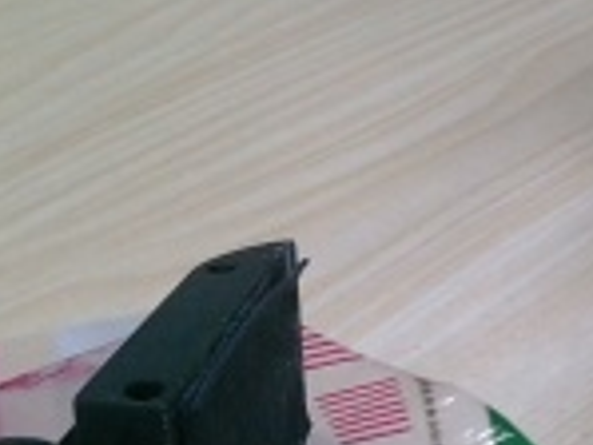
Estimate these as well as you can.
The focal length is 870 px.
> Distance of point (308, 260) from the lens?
The depth at point (308, 260) is 24.0 cm.
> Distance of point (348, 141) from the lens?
The depth at point (348, 141) is 27.4 cm.
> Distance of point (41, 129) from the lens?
The depth at point (41, 129) is 29.2 cm.
